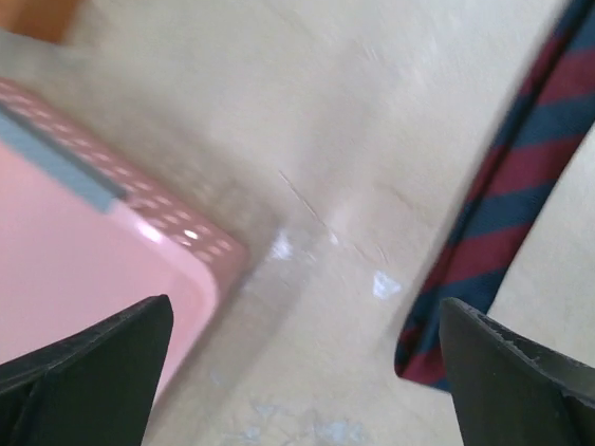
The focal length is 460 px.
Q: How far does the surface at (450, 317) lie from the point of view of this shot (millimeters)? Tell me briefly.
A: The surface at (450, 317) sits about 131 millimeters away.
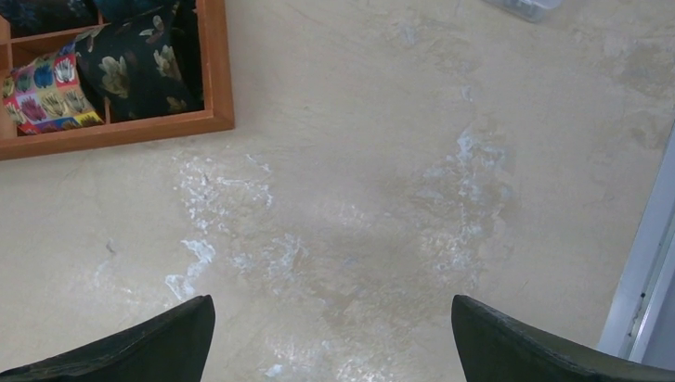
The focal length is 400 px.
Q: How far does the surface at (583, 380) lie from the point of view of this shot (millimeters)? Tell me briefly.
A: The surface at (583, 380) sits about 65 millimeters away.
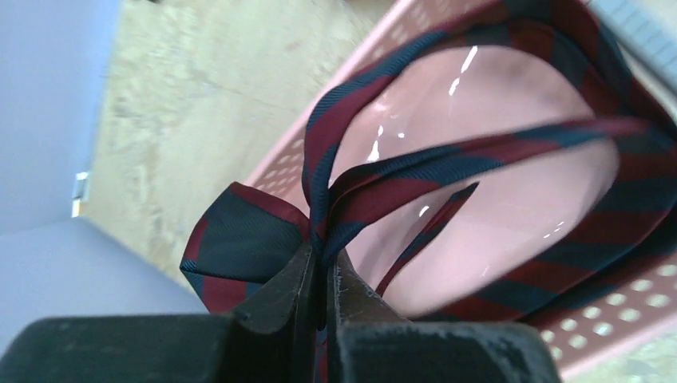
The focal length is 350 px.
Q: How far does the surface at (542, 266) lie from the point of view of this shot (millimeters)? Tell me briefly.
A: The surface at (542, 266) sits about 237 millimeters away.
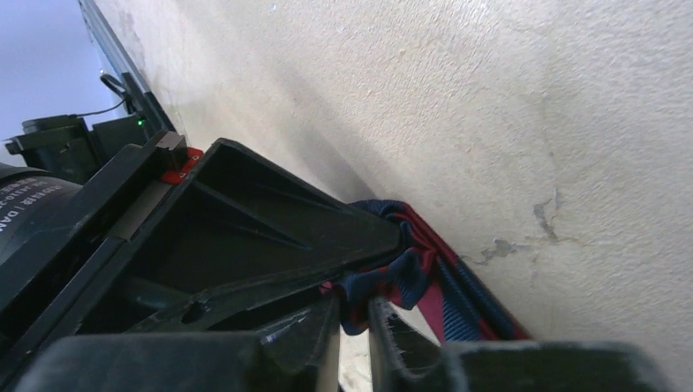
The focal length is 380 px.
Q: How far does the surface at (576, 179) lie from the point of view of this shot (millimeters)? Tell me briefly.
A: The surface at (576, 179) sits about 97 millimeters away.
